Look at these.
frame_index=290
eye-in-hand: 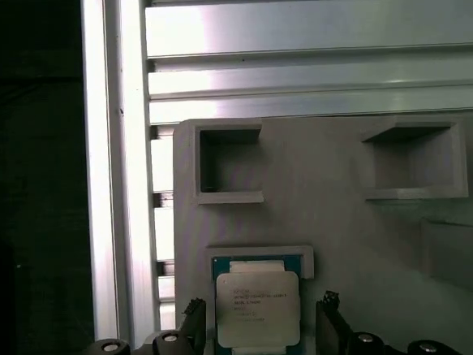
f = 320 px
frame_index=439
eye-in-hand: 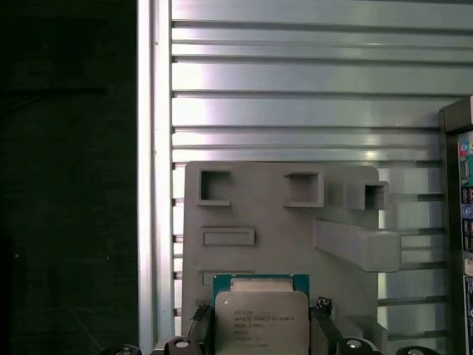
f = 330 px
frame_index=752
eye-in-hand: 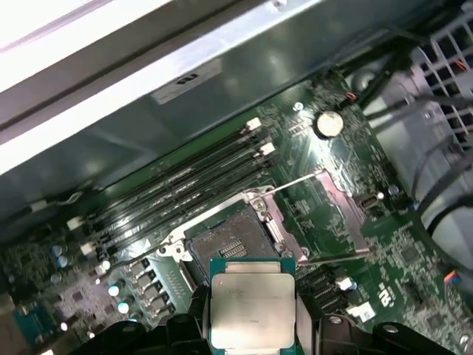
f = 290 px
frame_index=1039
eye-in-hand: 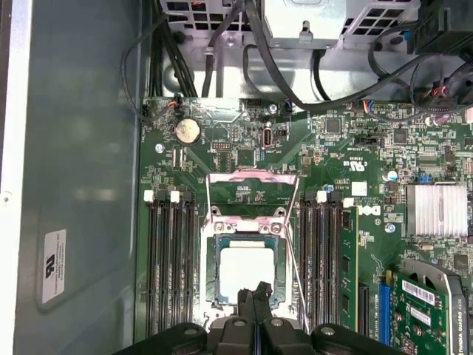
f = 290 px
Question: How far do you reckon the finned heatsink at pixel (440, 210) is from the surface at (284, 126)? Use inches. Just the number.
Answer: 5.8

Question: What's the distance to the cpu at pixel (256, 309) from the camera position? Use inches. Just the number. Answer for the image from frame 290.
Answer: 6.4

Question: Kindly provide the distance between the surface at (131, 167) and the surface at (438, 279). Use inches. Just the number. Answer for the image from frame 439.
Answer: 39.9

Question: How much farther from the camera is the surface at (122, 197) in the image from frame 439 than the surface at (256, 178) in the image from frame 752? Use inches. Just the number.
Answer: 36.7

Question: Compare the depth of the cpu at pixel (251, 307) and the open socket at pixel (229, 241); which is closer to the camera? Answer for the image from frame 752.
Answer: cpu

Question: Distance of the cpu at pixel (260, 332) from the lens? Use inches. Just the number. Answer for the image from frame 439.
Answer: 5.8

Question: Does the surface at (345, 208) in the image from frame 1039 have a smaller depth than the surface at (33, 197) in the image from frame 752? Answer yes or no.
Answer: No

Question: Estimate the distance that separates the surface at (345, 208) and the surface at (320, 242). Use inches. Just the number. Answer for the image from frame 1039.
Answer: 1.4

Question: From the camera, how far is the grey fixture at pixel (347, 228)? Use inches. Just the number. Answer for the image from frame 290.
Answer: 7.1

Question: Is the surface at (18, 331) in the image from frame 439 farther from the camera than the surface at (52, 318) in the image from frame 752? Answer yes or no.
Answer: Yes

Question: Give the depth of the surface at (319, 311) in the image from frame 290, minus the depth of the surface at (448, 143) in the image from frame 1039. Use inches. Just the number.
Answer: -4.3

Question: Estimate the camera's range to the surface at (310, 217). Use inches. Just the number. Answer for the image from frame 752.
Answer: 9.1

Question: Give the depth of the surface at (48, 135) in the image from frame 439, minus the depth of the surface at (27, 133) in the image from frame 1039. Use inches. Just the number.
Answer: 41.9

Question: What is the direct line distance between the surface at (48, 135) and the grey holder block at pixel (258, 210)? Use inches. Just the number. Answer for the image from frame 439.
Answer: 42.3

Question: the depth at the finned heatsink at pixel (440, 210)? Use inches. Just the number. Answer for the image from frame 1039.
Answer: 9.4

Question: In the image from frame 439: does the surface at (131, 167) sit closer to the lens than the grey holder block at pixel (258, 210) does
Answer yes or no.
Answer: No

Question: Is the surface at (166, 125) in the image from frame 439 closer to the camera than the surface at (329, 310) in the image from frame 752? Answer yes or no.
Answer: No

